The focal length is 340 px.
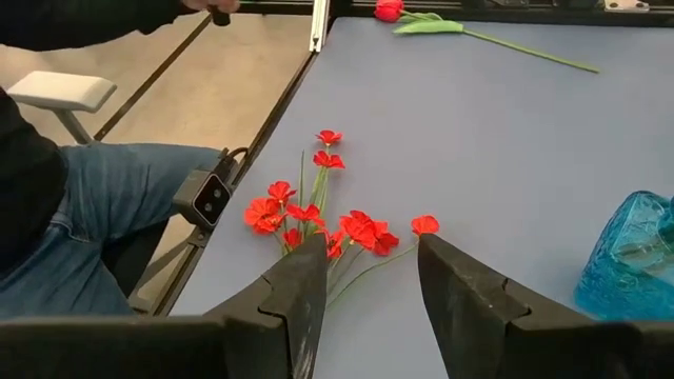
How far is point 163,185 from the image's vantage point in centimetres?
75.6

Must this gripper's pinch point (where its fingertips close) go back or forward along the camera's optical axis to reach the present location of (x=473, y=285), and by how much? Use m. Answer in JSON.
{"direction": "back", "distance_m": 0.039}

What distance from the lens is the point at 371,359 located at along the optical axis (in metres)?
0.27

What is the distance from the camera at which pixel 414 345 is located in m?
0.27

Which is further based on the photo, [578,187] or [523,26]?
[523,26]

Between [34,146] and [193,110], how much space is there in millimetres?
1379

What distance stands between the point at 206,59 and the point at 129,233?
5.572ft

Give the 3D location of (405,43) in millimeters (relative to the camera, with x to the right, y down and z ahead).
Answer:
(98, -223, 515)

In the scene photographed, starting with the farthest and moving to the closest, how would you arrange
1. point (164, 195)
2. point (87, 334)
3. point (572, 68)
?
point (164, 195) → point (572, 68) → point (87, 334)

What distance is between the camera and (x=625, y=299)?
21.9cm

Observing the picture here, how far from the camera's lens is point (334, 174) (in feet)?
1.27

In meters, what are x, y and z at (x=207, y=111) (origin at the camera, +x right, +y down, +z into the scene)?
(-0.722, -0.430, 1.837)

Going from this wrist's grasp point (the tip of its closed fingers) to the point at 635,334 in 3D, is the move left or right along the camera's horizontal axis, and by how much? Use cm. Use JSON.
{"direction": "right", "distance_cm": 2.0}

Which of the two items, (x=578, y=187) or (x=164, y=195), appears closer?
(x=578, y=187)

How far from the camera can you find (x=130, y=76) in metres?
2.16

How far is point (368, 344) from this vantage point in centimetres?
27.4

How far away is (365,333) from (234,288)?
12.7 centimetres

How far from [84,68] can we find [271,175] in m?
2.65

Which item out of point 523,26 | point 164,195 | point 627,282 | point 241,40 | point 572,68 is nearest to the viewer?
point 627,282

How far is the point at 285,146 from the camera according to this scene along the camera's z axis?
0.42 meters

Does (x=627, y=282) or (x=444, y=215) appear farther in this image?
(x=444, y=215)

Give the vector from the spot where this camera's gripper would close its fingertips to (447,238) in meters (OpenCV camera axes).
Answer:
(0.089, 0.027, 0.213)

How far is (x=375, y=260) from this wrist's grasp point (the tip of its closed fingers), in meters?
0.21

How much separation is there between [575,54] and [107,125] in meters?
2.15

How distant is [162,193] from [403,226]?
2.056 ft

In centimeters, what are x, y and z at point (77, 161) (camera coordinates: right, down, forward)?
(-53.3, -5.8, 68.0)

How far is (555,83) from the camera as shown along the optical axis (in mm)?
424
